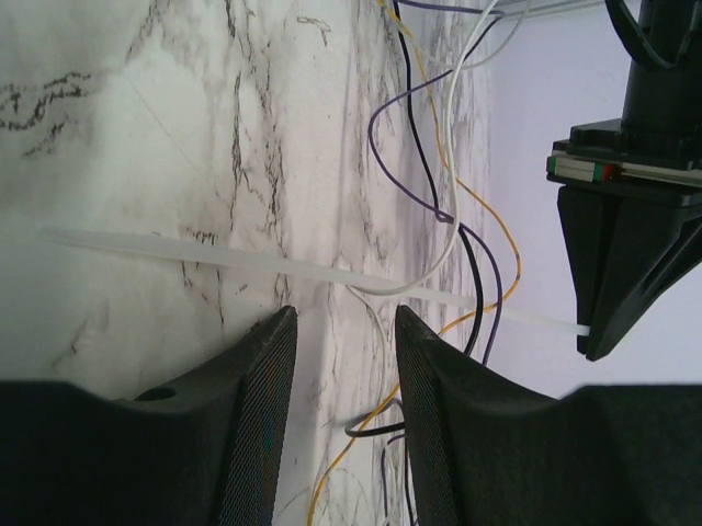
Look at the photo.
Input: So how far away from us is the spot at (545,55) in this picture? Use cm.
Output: 73.3 centimeters
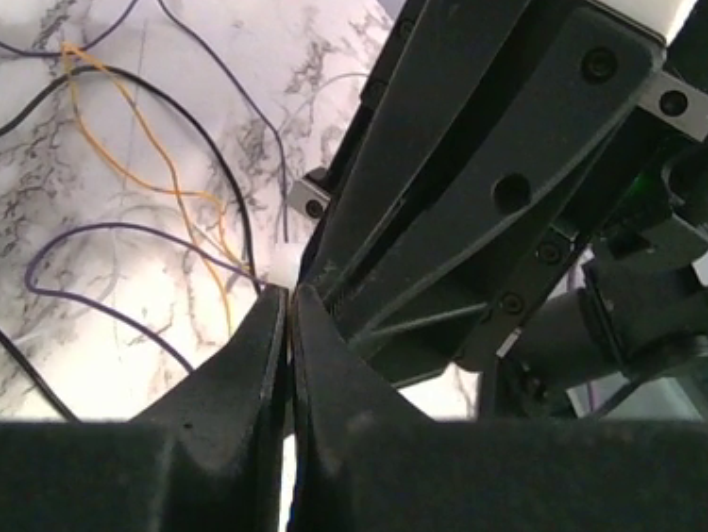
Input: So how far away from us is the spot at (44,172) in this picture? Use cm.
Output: 26.4 centimeters
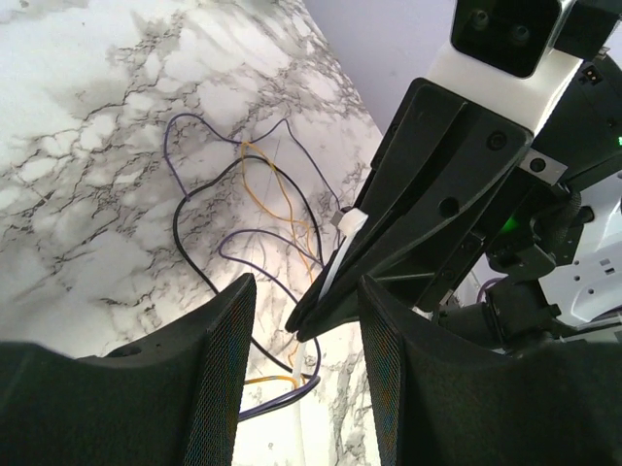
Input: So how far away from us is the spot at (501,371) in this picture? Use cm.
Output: 4.2 centimeters
